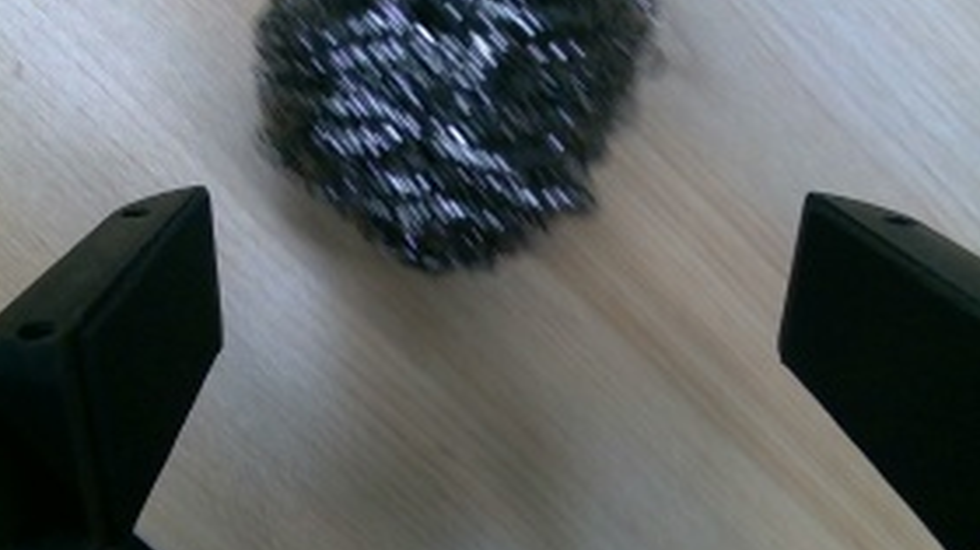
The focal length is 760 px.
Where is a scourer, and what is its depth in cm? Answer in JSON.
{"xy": [456, 22], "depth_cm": 8.9}
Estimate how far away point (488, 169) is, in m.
0.09
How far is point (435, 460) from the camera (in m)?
0.14
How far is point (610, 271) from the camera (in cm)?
13.4
